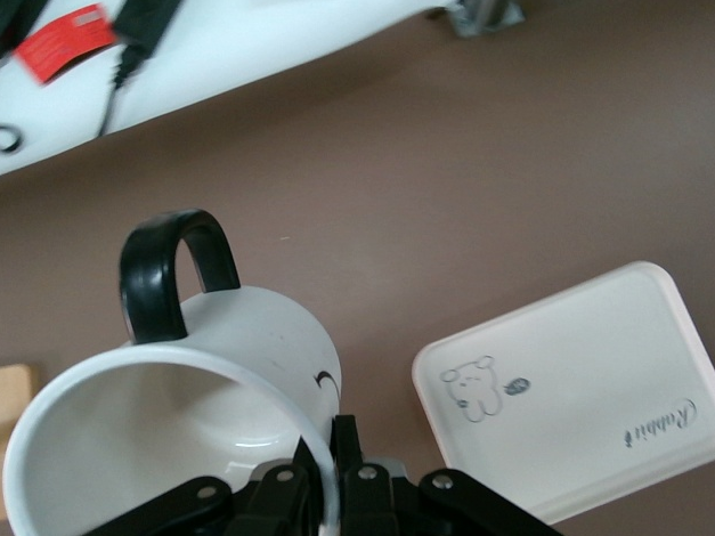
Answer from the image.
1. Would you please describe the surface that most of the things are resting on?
They are on a plain, smooth brown surface.
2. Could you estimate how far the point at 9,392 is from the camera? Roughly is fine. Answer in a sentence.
The depth of the point at 9,392 is 19 in.
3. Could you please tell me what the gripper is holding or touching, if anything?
The gripper is holding the rim of a white mug with a black handle.
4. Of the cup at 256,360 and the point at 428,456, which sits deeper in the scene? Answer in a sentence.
Of the cup at 256,360 and the point at 428,456, the one sitting further away is the point at 428,456.
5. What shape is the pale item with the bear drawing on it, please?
A rectangle with rounded corners
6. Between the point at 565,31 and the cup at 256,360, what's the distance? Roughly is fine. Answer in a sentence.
The distance separating the point at 565,31 and the cup at 256,360 is roughly 23 in.
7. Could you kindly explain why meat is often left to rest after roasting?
Resting lets the meat hold on to more of its juices when it is sliced.
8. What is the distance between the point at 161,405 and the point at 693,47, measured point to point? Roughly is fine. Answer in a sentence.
A straight line from the point at 161,405 to the point at 693,47 would be 26 in long.
